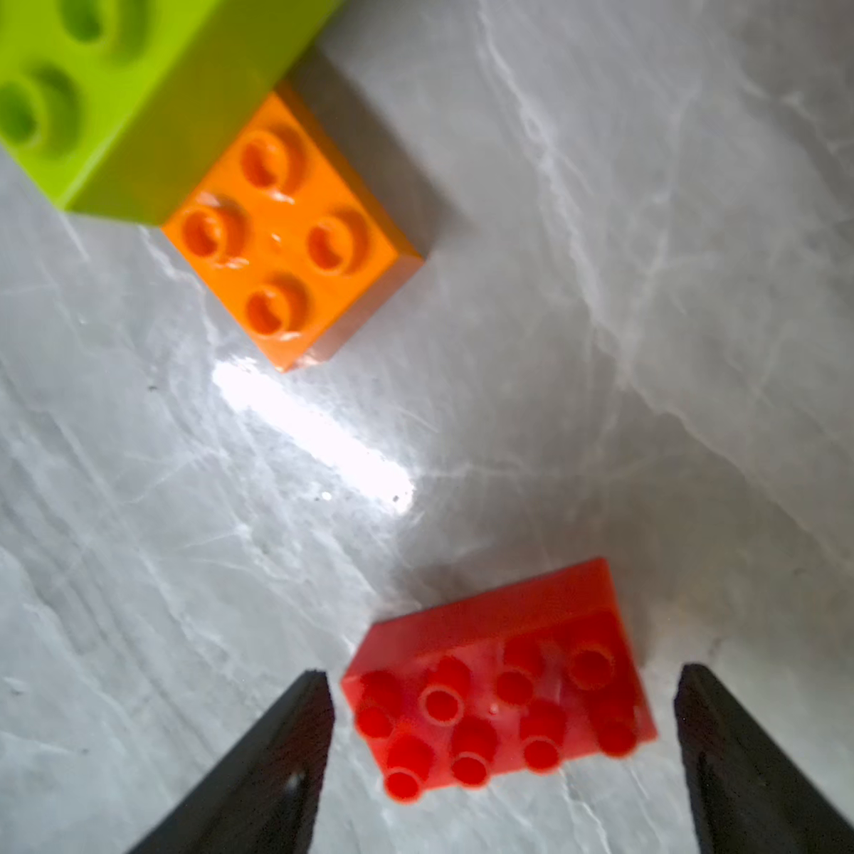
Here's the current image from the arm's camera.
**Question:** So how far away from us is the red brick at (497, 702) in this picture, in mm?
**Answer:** 97 mm

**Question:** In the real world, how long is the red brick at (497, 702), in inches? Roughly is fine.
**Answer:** 2 in

